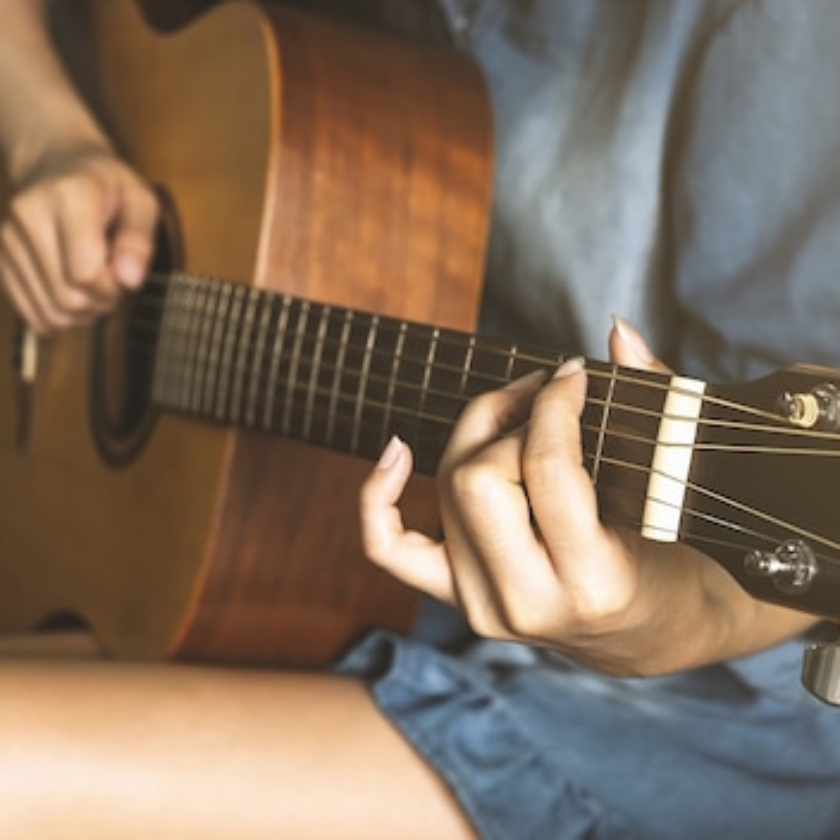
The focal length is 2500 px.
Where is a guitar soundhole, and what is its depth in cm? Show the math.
Location: (132, 354)
Opposite edges: (106, 461), (168, 199)
Span in the image = √((168 - 106)² + (461 - 199)²) = 269 px
Physical span ≈ 9.9 cm
Distance = focal length × physical span / span in the image = 2500 × 9.9 / 269 = 92.0 cm
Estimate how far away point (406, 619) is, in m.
0.853
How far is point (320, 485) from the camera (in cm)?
83.4
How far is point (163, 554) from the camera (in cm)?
85.8
